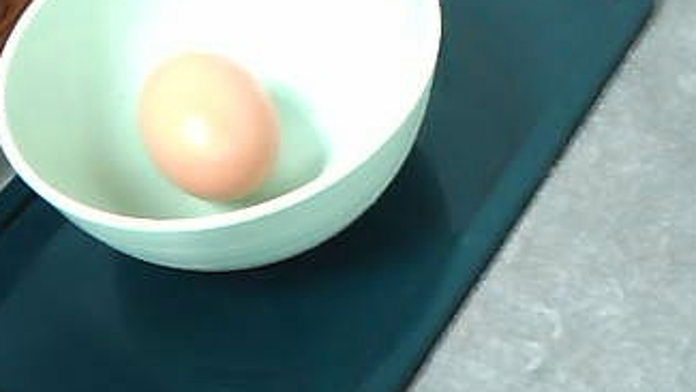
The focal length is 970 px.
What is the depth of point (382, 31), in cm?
30.3
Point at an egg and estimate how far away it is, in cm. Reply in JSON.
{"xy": [204, 112], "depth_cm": 29.2}
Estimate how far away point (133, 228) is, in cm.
25.4
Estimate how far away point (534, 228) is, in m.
0.31
